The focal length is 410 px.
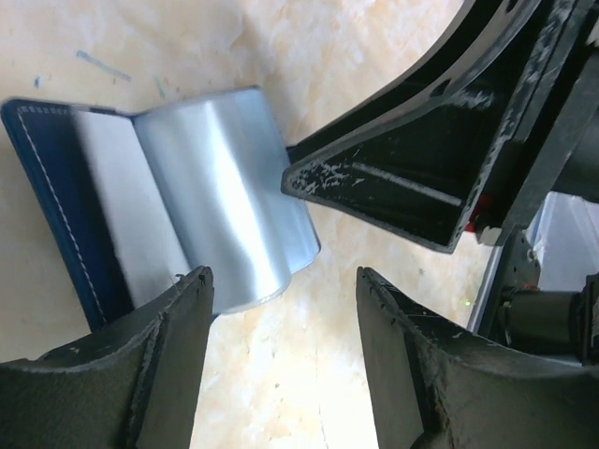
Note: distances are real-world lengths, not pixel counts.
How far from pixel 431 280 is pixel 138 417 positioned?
0.979 feet

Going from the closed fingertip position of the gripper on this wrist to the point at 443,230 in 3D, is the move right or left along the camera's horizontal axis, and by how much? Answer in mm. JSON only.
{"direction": "right", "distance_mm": 66}

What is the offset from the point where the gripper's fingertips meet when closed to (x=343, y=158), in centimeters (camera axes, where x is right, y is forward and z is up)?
(2.5, 2.4, 4.7)

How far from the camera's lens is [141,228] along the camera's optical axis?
0.507 ft

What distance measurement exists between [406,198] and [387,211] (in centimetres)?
1.1

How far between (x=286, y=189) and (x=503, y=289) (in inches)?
11.83

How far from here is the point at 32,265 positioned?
0.494 feet

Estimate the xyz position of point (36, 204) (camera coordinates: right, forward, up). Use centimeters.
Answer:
(-10.3, 15.4, 0.8)

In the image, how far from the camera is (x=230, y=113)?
0.593 feet

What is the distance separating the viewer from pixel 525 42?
0.132 m

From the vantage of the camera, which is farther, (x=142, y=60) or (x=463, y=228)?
(x=142, y=60)

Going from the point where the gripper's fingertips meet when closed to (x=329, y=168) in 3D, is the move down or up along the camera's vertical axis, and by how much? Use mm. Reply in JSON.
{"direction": "up", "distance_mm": 44}

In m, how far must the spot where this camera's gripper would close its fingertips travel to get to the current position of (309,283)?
0.099

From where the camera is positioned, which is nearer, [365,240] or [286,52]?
[286,52]

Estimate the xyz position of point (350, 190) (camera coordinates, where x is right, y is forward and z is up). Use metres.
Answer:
(0.022, 0.181, 0.015)

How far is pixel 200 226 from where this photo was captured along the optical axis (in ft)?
0.583

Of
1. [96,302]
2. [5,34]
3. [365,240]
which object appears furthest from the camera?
[365,240]

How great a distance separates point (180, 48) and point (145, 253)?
0.369 ft

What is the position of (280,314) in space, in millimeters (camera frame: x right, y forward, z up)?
(-11, 229, -51)

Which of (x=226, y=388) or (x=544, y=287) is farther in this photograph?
(x=544, y=287)

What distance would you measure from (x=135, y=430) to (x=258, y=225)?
0.120 metres

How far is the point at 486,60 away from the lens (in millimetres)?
134

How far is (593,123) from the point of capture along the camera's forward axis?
149 mm

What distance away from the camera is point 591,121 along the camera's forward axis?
149mm

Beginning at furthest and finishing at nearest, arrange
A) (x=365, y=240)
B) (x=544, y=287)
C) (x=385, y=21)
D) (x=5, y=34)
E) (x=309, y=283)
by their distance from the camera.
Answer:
(x=544, y=287), (x=385, y=21), (x=365, y=240), (x=309, y=283), (x=5, y=34)

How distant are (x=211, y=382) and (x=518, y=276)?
0.352m

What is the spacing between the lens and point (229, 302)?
0.181m
